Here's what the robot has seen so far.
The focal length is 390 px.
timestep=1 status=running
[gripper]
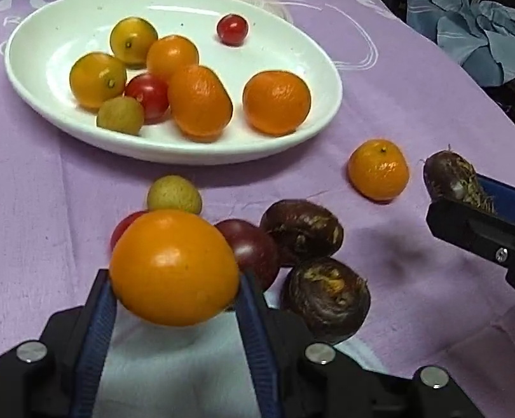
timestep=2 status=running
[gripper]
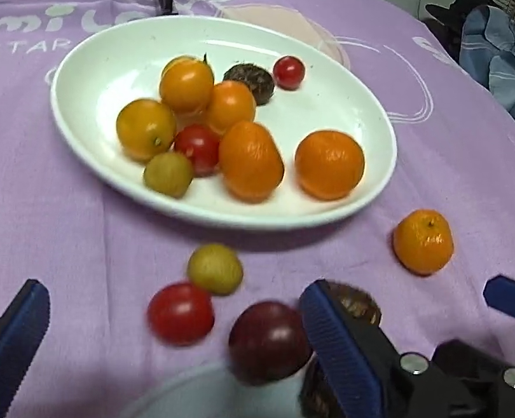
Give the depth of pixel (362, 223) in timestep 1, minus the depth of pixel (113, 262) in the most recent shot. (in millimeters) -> 52 mm.
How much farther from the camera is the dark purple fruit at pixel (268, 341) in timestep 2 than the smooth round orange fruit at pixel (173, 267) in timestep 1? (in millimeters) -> 59 mm.
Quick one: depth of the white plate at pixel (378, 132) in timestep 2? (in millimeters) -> Approx. 292 mm.
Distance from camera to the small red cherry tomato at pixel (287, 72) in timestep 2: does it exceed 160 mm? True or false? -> True.
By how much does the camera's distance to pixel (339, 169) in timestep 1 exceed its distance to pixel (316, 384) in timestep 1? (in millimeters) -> Approx. 192 mm.
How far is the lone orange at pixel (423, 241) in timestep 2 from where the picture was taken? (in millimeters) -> Approx. 233 mm.
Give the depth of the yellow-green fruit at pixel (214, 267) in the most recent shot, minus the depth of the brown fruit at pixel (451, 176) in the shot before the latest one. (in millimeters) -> 28 mm.
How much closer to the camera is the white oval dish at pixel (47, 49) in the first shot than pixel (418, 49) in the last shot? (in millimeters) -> 219 mm.
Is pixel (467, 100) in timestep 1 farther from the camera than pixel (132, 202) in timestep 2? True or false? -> True.
